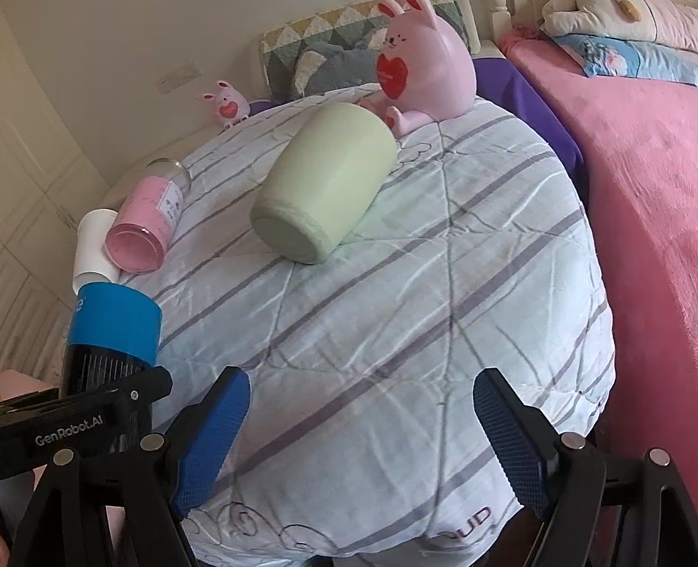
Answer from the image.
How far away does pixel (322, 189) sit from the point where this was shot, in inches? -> 8.1 in.
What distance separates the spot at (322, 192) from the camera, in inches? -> 8.1 in.
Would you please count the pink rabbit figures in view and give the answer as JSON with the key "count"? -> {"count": 2}
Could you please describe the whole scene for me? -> A gripper with blue pads on its jaws is held over a surface covered by a pale cloth with grey stripes. Several cylindrical items and pink rabbit figures are arranged on or around it. A bed with a pink cover is on the right, and pale cupboard doors are on the left.
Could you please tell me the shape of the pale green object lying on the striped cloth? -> A rounded cylinder
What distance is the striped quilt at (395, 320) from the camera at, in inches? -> 7.3 in.
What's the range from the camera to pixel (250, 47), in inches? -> 42.7 in.
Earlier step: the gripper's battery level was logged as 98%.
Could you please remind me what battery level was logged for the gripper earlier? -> The gripper's battery level was logged as 98%.
